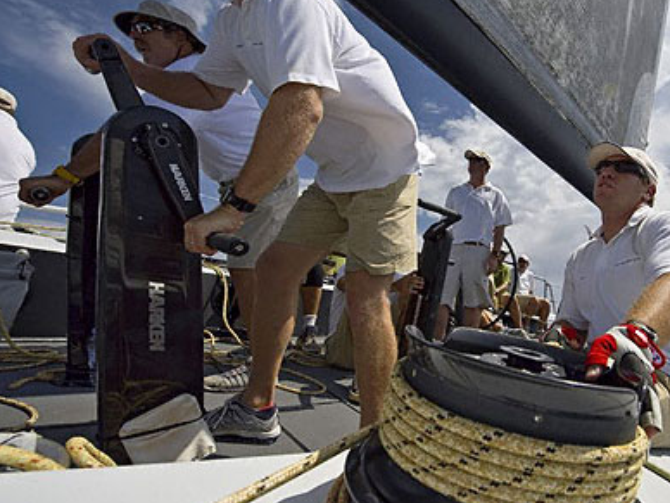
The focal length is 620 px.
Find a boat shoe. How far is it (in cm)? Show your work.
Position in the image: (244, 422)
Endpoints: (204, 417), (280, 426)
Size in the image = sqrt((280 - 204)**2 + (426 - 417)**2) = 77 px
Real size ~ 21.1 cm
Distance = focal length * real size / size in the image = 620 * 21.1 / 77 = 169.9 cm
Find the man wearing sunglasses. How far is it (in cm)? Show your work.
Position in the image: (214, 149)
Endpoints: (139, 7), (246, 381)
Size in the image = sqrt((246 - 139)**2 + (381 - 7)**2) = 389 px
Real size ~ 149.5 cm
Distance = focal length * real size / size in the image = 620 * 149.5 / 389 = 238.3 cm
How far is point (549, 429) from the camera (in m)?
0.756
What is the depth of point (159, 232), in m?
1.402
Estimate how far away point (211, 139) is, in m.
2.386
